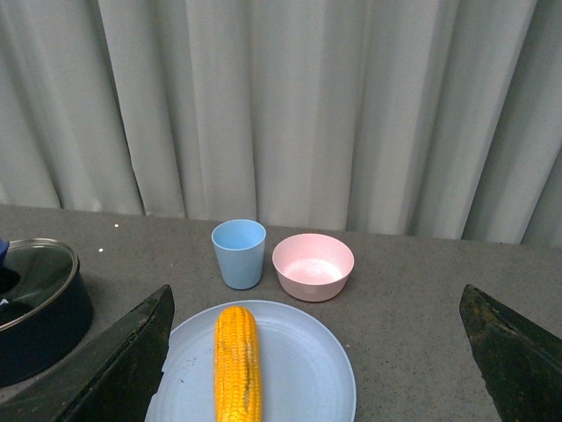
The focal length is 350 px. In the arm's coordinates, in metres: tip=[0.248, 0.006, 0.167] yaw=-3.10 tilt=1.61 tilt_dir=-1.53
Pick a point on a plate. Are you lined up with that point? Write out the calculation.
Plate: at (307, 373)
Going straight down, the gripper lands: below the picture
Gap right in the picture ≈ 0.017 m
Gap up in the picture ≈ 0.185 m
Picture right, in the arm's axes = (cos(yaw), sin(yaw)) = (cos(-3.10), sin(-3.10)) = (-0.999, -0.042)
Picture up, in the arm's axes = (-sin(yaw), cos(yaw)) = (0.042, -0.999)
Move = gap right × picture right + gap up × picture up = 0.017 × (-0.999, -0.042) + 0.185 × (0.042, -0.999) = (-0.009, -0.186) m
Target = tip + move = (0.248, 0.006) + (-0.009, -0.186) = (0.239, -0.180) m
Distance to move = √((-0.009)² + (-0.186)²) = 0.186 m
Lined up (within 0.02 m)? 0.186 ≥ 0.02, so no
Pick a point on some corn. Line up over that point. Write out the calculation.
Corn: at (237, 346)
Going straight down, the gripper lands: below the picture
Gap right in the picture ≈ -0.058 m
Gap up in the picture ≈ 0.182 m
Picture right, in the arm's axes = (cos(yaw), sin(yaw)) = (cos(-3.10), sin(-3.10)) = (-0.999, -0.042)
Picture up, in the arm's axes = (-sin(yaw), cos(yaw)) = (0.042, -0.999)
Move = gap right × picture right + gap up × picture up = -0.058 × (-0.999, -0.042) + 0.182 × (0.042, -0.999) = (0.066, -0.179) m
Target = tip + move = (0.248, 0.006) + (0.066, -0.179) = (0.314, -0.173) m
Distance to move = √(0.066² + (-0.179)²) = 0.191 m
Lined up already (within 0.02 m)? 0.191 ≥ 0.02, so no
